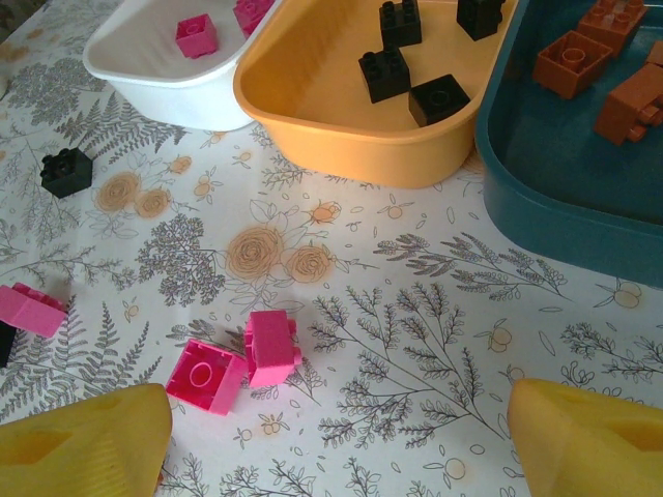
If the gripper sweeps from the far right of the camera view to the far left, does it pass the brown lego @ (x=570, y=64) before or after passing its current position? Before.
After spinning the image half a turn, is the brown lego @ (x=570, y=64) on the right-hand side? No.
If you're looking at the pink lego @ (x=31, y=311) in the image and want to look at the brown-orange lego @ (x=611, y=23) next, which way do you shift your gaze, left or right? Right.
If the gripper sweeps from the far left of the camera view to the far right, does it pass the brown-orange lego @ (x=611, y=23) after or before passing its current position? After.
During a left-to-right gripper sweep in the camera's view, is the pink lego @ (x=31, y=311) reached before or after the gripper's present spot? Before.
